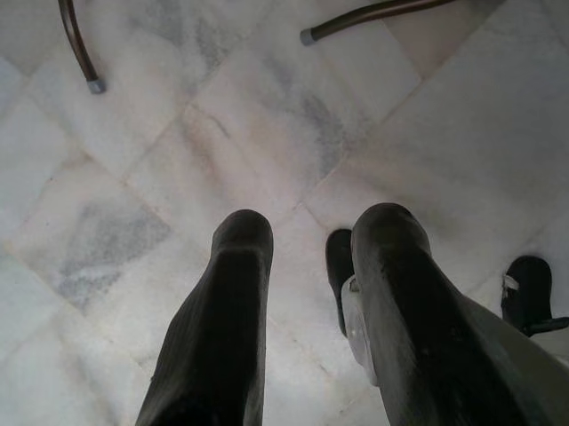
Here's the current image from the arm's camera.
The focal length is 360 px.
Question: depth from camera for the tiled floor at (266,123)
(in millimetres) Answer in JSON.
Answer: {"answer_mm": 604}

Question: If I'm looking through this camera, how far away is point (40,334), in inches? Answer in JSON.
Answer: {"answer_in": 25.6}

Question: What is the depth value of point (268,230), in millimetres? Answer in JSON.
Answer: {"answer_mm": 102}

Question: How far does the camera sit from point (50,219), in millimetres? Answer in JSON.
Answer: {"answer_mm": 644}

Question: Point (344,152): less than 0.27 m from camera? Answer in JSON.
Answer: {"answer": false}

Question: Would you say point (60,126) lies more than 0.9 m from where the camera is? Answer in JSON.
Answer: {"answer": false}

